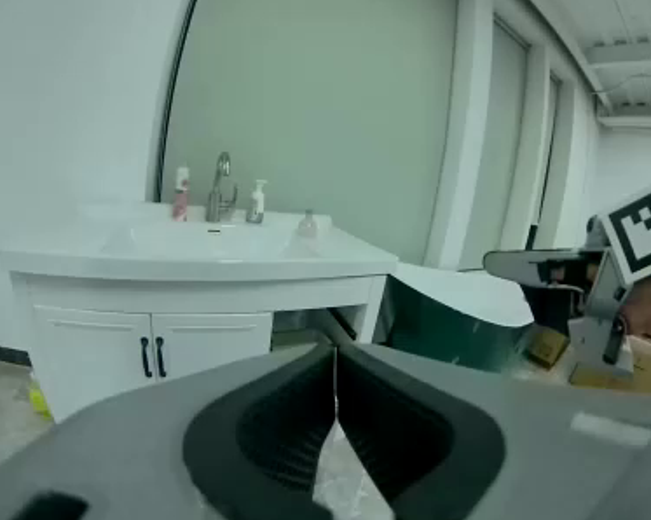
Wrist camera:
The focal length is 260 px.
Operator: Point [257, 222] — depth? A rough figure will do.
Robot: 99 cm
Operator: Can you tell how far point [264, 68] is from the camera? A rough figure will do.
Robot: 98 cm
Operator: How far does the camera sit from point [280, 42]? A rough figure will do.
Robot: 95 cm
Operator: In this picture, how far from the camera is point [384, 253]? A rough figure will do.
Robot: 83 cm
